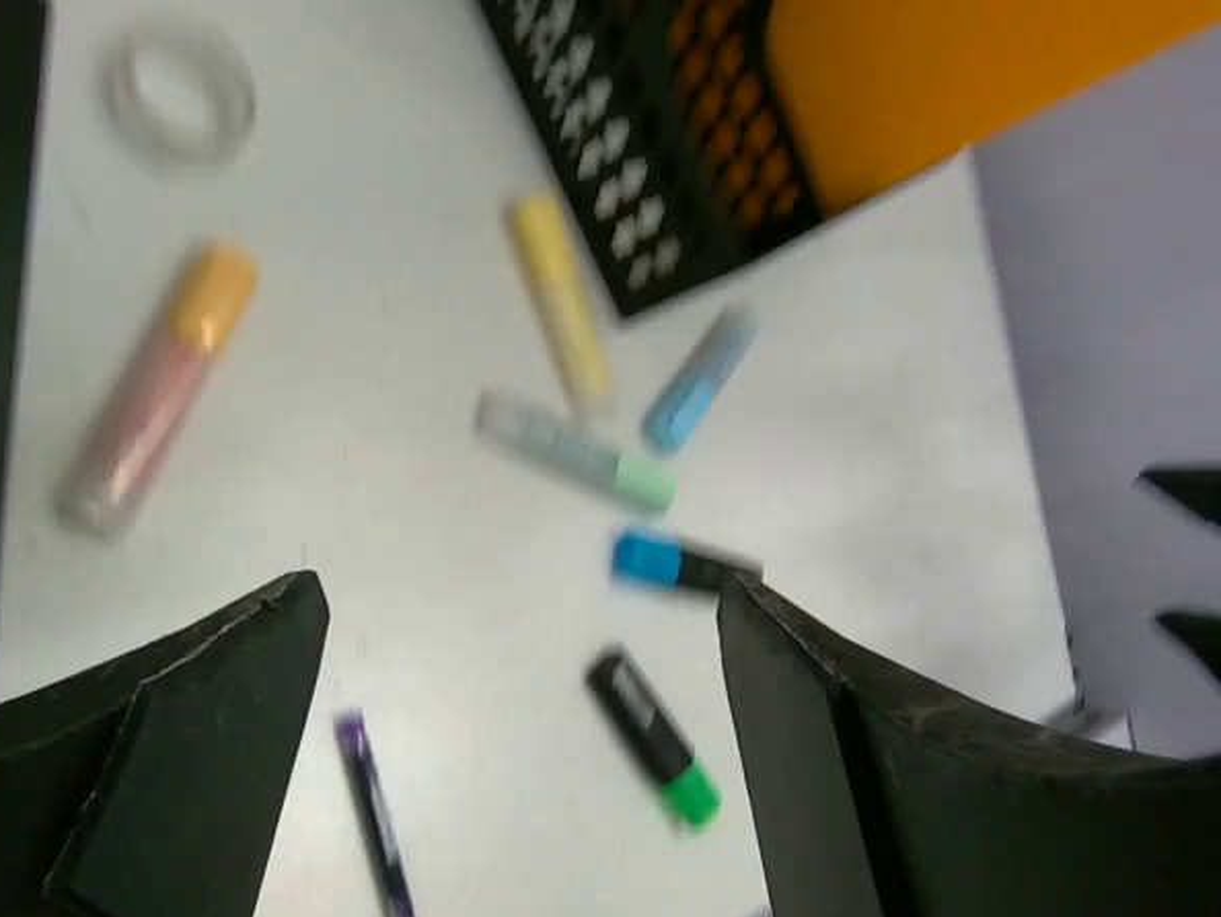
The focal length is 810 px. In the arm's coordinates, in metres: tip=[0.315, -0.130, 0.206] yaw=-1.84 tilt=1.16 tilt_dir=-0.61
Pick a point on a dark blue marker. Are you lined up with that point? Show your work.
Dark blue marker: pixel (652, 560)
Going straight down, the gripper lands at: (221, 609)
Error right in the image ≈ 0.208 m
Error up in the image ≈ 0.029 m
Image right, in the arm's axes = (cos(yaw), sin(yaw)) = (cos(-1.84), sin(-1.84)) = (-0.266, -0.964)
Image up, in the arm's axes = (-sin(yaw), cos(yaw)) = (0.964, -0.266)
Move = error right * image right + error up * image up = 0.208 * (-0.266, -0.964) + 0.029 * (0.964, -0.266) = (-0.027, -0.208) m
New position = tip + move = (0.315, -0.130) + (-0.027, -0.208) = (0.288, -0.338) m
Distance to move = sqrt((-0.027)^2 + (-0.208)^2) = 0.210 m
Lined up (within 0.02 m)? 0.210 >= 0.02, so no
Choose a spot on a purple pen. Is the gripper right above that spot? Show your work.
Purple pen: pixel (350, 730)
Going straight down, the gripper lands at: (221, 609)
Error right in the image ≈ 0.053 m
Error up in the image ≈ -0.048 m
Image right, in the arm's axes = (cos(yaw), sin(yaw)) = (cos(-1.84), sin(-1.84)) = (-0.266, -0.964)
Image up, in the arm's axes = (-sin(yaw), cos(yaw)) = (0.964, -0.266)
Move = error right * image right + error up * image up = 0.053 * (-0.266, -0.964) + (-0.048) * (0.964, -0.266) = (-0.060, -0.038) m
New position = tip + move = (0.315, -0.130) + (-0.060, -0.038) = (0.255, -0.168) m
Distance to move = sqrt((-0.060)^2 + (-0.038)^2) = 0.071 m
Lined up (within 0.02 m)? 0.071 >= 0.02, so no
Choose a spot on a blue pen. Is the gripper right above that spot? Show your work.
Blue pen: pixel (675, 416)
Going straight down, the gripper lands at: (221, 609)
Error right in the image ≈ 0.224 m
Error up in the image ≈ 0.107 m
Image right, in the arm's axes = (cos(yaw), sin(yaw)) = (cos(-1.84), sin(-1.84)) = (-0.266, -0.964)
Image up, in the arm's axes = (-sin(yaw), cos(yaw)) = (0.964, -0.266)
Move = error right * image right + error up * image up = 0.224 * (-0.266, -0.964) + 0.107 * (0.964, -0.266) = (0.044, -0.244) m
New position = tip + move = (0.315, -0.130) + (0.044, -0.244) = (0.359, -0.374) m
Distance to move = sqrt(0.044^2 + (-0.244)^2) = 0.248 m
Lined up (within 0.02 m)? 0.248 >= 0.02, so no
